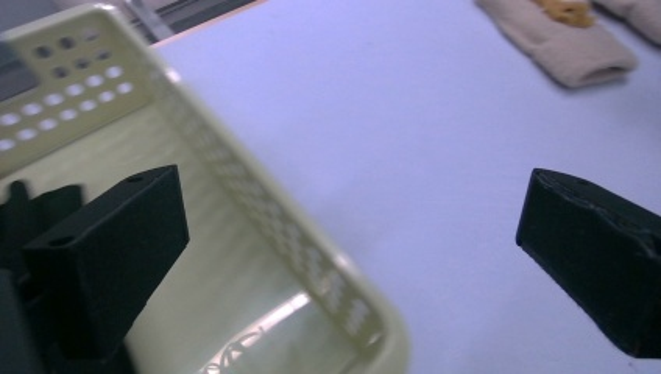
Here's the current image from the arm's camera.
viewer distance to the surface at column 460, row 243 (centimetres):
22.7
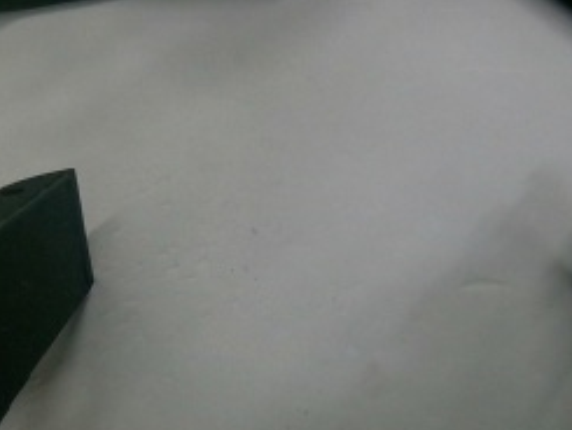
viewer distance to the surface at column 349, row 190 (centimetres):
10.4
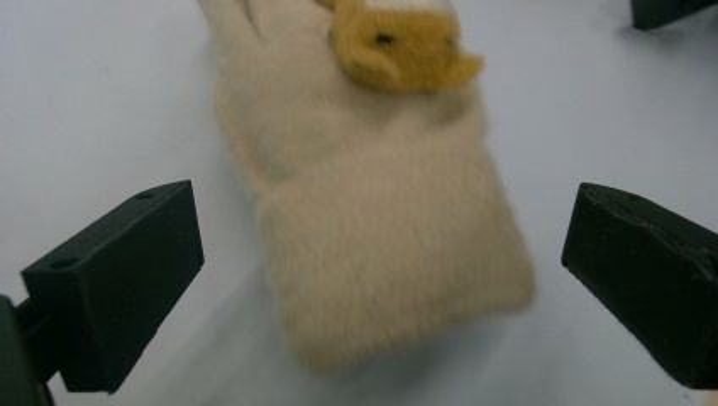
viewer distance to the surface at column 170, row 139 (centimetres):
15.0
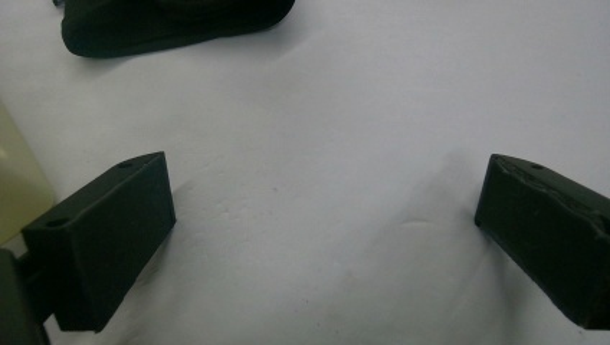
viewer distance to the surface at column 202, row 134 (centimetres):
10.8
